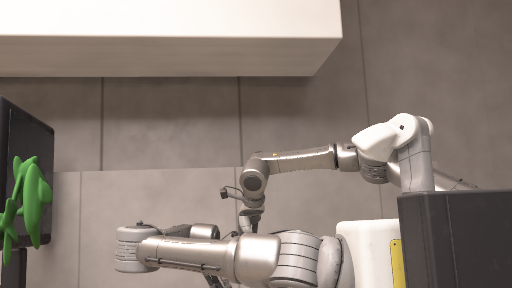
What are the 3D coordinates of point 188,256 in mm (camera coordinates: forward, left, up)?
(896, 136, -226)

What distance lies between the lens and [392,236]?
2.398ft

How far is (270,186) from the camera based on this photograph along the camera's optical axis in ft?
5.940

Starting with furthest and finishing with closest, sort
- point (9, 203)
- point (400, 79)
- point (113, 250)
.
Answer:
point (400, 79) > point (113, 250) > point (9, 203)

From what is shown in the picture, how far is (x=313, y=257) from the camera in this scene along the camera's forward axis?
2.615 ft

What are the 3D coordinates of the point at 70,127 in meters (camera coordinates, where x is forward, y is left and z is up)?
(1.910, 0.794, 0.071)

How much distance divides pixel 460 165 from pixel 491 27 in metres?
0.741

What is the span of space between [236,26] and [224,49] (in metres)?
0.120

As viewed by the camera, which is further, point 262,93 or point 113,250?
point 262,93

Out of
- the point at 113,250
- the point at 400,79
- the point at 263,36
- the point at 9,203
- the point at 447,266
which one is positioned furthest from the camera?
the point at 400,79

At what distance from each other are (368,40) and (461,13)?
0.523 metres

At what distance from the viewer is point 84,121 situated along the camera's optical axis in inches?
75.65

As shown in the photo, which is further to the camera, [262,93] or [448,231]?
[262,93]

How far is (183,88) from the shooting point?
2001mm

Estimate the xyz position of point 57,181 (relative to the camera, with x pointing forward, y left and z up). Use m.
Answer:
(1.712, 0.762, -0.144)

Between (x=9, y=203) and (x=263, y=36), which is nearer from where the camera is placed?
(x=9, y=203)

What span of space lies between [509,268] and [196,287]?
1.286m

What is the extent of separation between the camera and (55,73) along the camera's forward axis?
5.879 feet

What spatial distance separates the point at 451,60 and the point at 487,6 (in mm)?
371

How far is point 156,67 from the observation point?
177.5 centimetres

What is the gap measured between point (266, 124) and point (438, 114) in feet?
2.737

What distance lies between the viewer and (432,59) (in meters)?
2.180

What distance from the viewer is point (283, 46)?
1618 millimetres
